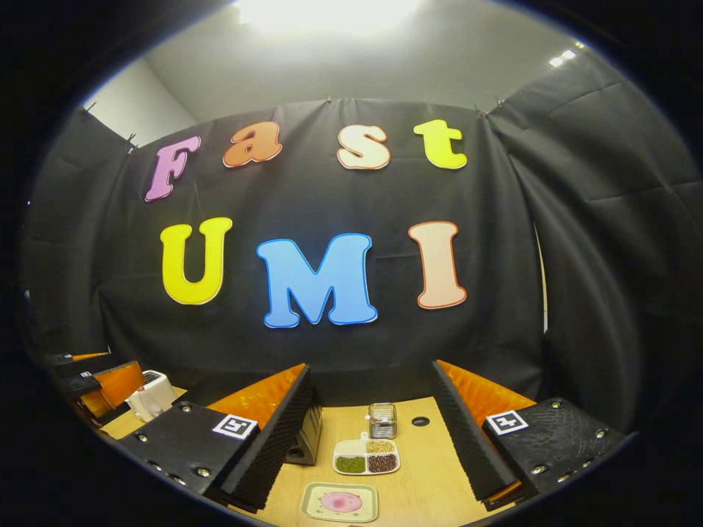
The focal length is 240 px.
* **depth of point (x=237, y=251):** 27 in
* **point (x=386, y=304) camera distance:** 26 in
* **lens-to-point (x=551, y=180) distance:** 21 in
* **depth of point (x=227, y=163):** 27 in
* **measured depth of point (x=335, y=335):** 26 in
